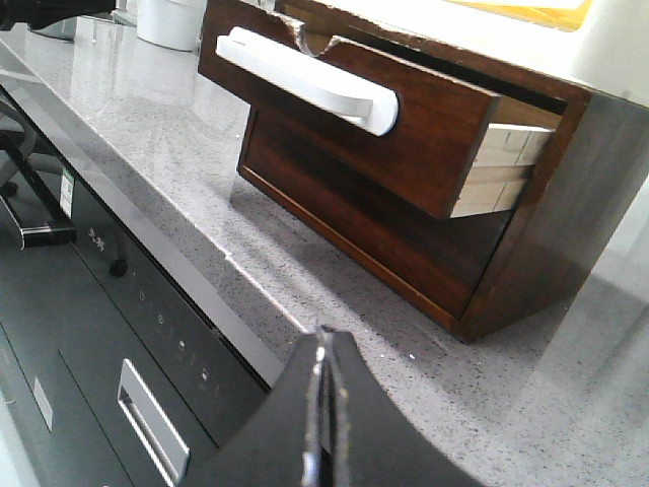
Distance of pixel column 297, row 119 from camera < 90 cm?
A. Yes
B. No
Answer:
A. Yes
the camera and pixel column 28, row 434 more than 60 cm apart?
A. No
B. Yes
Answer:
B. Yes
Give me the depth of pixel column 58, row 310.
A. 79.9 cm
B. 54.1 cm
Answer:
A. 79.9 cm
